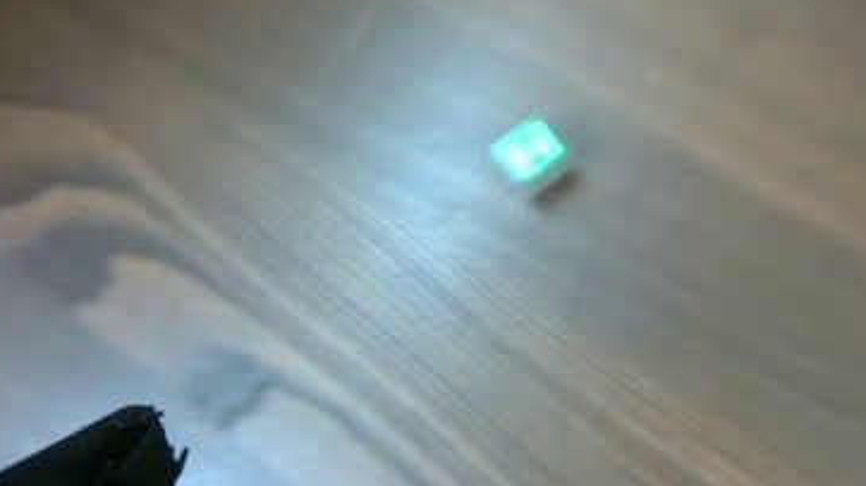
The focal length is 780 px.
From the viewpoint of this photo, the green-faced cube at (529, 152) is 0.429 metres away.
The sideways correction needed to align the end effector with the green-faced cube at (529, 152) is 0.011 metres left.
